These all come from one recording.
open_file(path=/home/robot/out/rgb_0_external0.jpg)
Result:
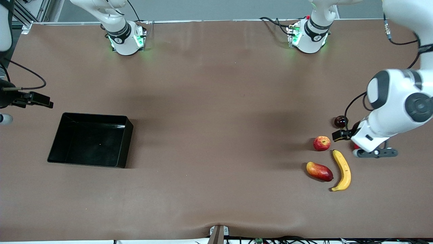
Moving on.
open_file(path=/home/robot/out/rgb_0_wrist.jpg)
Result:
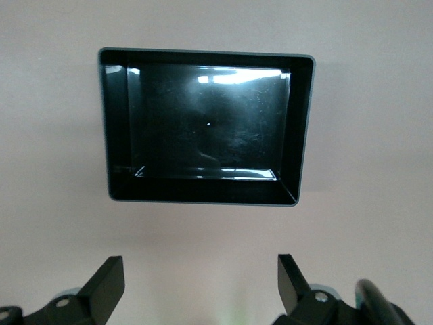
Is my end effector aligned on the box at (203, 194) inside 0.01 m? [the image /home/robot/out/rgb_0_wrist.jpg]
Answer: no
